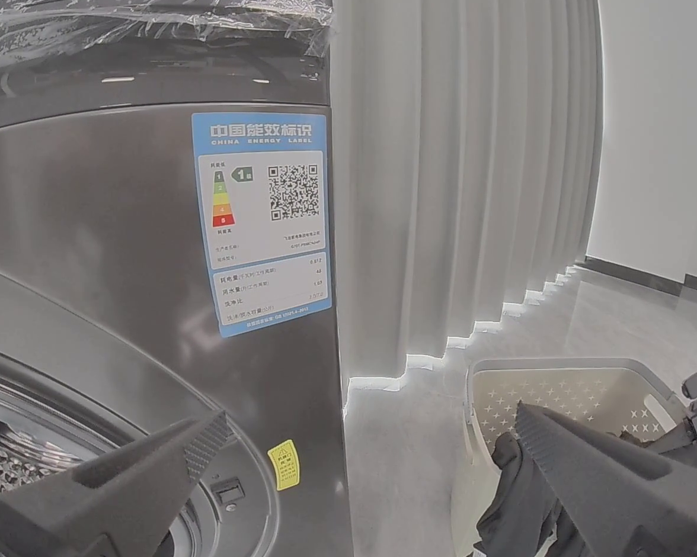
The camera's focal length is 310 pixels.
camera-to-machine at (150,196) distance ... 11.7 cm
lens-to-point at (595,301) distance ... 140.8 cm
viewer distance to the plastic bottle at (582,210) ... no plastic bottle visible
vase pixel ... not found
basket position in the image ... (567,396)
